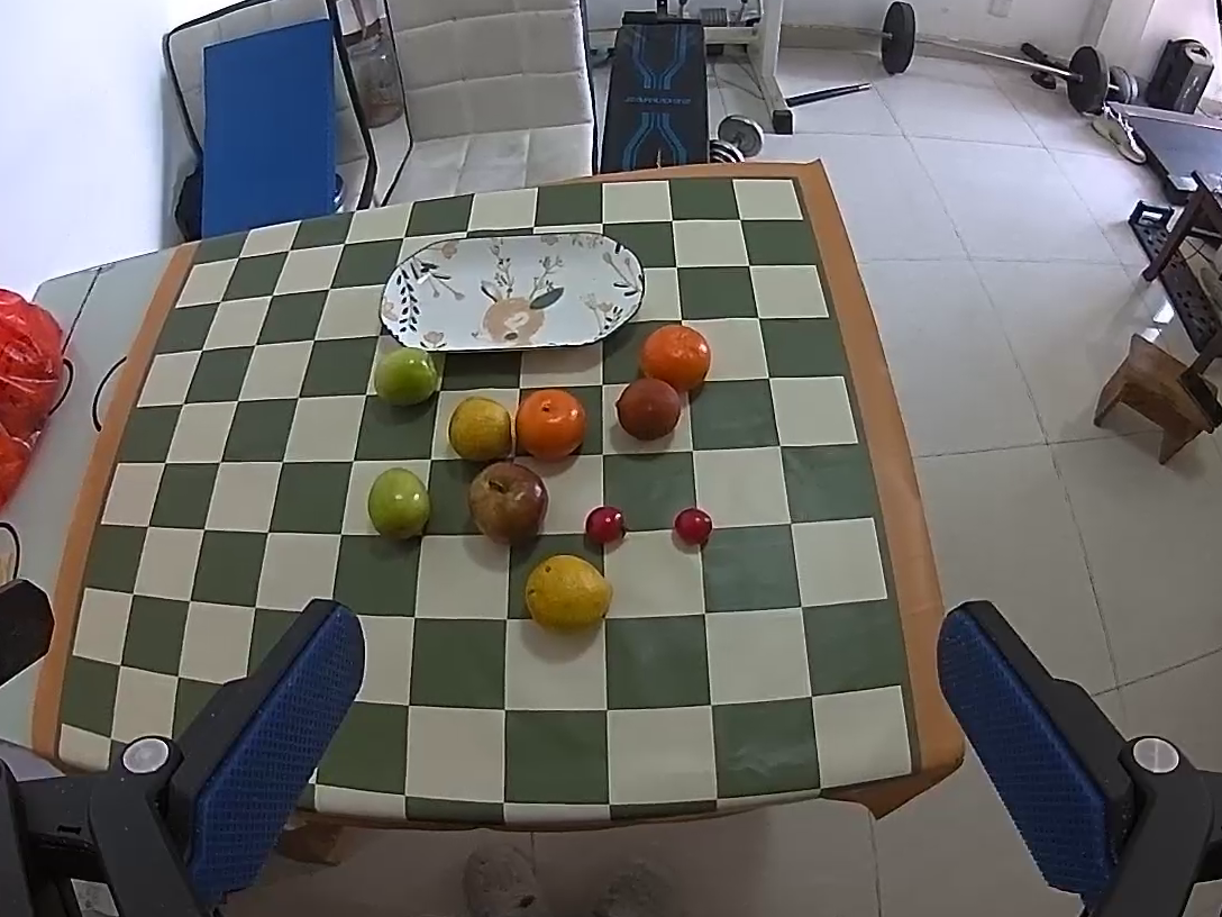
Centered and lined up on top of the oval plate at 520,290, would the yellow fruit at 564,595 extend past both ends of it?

No

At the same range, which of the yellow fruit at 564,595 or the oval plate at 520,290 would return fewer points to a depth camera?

The yellow fruit

